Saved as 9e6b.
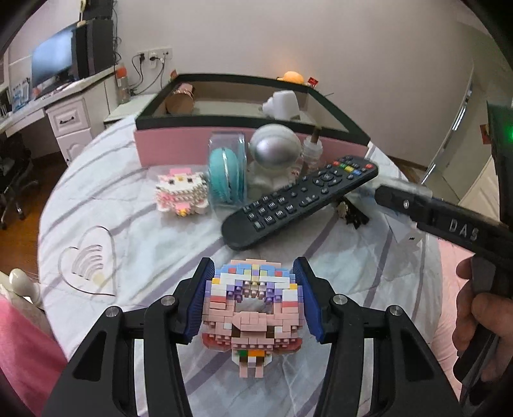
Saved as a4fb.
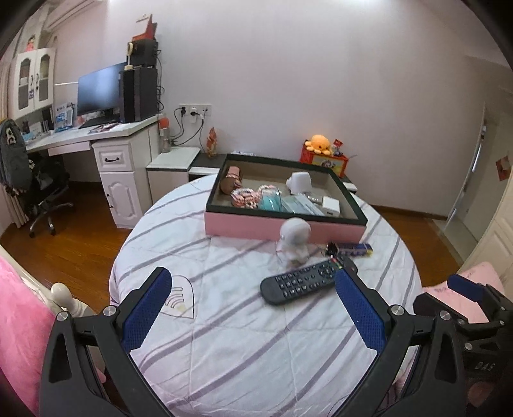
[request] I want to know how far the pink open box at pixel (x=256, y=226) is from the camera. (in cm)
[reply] 31.3
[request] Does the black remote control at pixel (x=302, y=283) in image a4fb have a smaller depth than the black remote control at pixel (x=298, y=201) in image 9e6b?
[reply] no
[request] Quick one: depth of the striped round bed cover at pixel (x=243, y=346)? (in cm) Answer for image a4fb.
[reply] 18.0
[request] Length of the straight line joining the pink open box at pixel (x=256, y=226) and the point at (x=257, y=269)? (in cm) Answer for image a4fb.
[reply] 7.1
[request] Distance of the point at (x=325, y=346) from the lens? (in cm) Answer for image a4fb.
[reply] 18.2
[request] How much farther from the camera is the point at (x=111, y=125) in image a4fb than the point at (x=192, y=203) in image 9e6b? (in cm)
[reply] 79.3
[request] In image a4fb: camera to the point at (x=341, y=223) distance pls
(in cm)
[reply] 30.9
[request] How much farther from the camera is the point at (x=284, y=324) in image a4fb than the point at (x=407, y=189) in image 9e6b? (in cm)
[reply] 8.2
